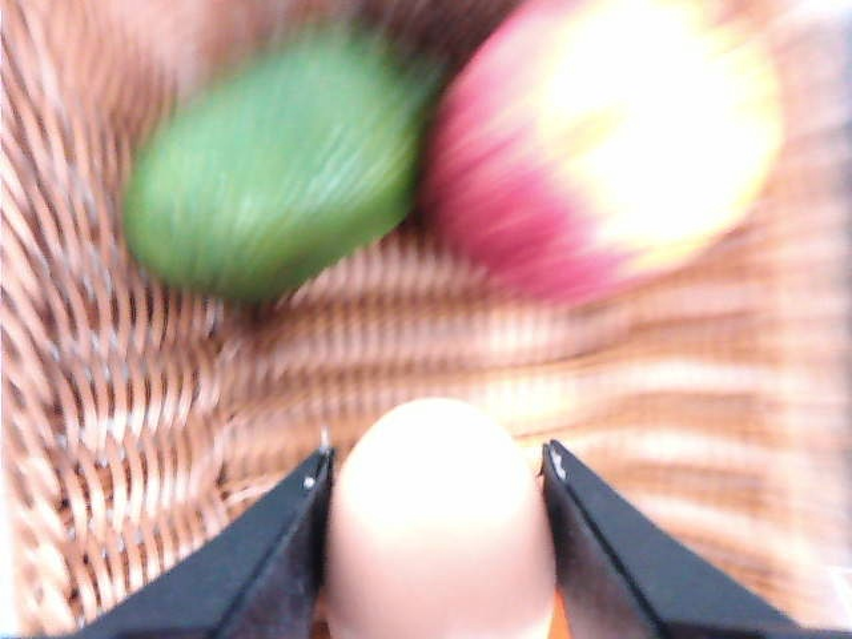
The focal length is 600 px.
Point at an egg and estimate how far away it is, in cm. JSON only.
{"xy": [439, 551], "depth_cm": 9.5}
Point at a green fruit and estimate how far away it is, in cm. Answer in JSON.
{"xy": [285, 169], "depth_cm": 13.5}
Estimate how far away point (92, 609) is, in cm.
14.5
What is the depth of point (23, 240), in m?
0.135
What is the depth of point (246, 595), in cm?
8.1
